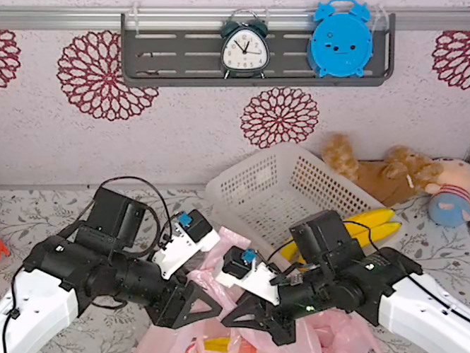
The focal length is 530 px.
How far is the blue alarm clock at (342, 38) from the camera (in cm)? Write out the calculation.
Endpoints: (312, 38), (373, 38)
Real span ~ 10.7 cm
Span in the image = 373 - 312 = 61 px
Distance from the camera = focal length * real span / span in the image = 530 * 10.7 / 61 = 93.0 cm
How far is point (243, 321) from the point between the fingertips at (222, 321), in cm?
3.2
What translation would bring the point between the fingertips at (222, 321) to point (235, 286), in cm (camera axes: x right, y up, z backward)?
1.2, 5.9, 8.2
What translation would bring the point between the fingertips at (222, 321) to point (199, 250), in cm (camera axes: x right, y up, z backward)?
-3.5, 10.7, 9.3
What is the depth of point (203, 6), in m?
0.947
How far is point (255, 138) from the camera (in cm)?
119.0
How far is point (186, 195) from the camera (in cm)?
123.2
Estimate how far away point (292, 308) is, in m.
0.693
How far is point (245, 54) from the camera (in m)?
0.918
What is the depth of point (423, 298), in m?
0.551
